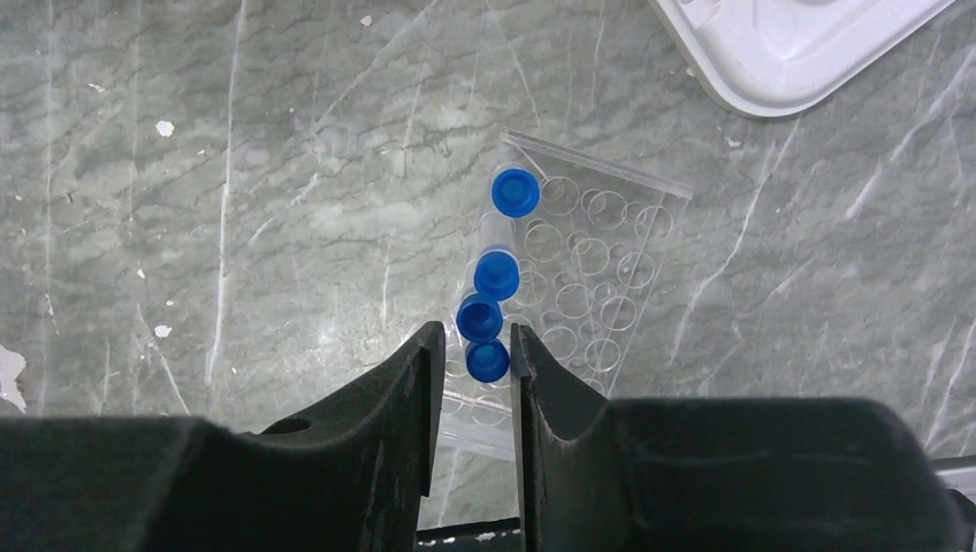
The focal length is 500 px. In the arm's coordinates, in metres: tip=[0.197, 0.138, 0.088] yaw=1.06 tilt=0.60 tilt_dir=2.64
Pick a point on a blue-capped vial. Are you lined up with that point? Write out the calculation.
Blue-capped vial: at (486, 355)
Going straight down, the gripper lands at: (477, 336)
Offset right in the image ≈ 0.002 m
Offset up in the image ≈ -0.004 m
Image right, in the arm's axes = (cos(yaw), sin(yaw)) = (cos(1.06), sin(1.06)) = (0.489, 0.872)
Image up, in the arm's axes = (-sin(yaw), cos(yaw)) = (-0.872, 0.489)
Move = offset right · image right + offset up · image up = 0.002 · (0.489, 0.872) + (-0.004) · (-0.872, 0.489) = (0.004, 0.000) m
Goal = tip + move = (0.197, 0.138) + (0.004, 0.000) = (0.201, 0.138) m
Distance to move = √(0.004² + 0.000²) = 0.004 m
Lined up (within 0.02 m)? 0.004 < 0.02, so yes
